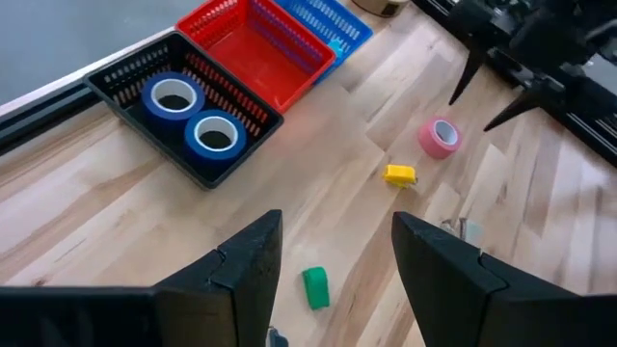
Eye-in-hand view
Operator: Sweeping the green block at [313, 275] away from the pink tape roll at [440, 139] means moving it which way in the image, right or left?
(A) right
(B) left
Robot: (B) left
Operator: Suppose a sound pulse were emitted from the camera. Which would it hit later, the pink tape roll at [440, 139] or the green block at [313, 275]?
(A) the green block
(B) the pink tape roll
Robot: (B) the pink tape roll
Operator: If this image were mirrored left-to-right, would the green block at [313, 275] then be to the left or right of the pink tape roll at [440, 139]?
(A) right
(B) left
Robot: (A) right
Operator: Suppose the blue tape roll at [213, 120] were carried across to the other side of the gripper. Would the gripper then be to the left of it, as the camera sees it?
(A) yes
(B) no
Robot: (A) yes
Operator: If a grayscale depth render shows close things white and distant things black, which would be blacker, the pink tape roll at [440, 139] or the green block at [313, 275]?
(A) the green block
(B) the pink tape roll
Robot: (B) the pink tape roll
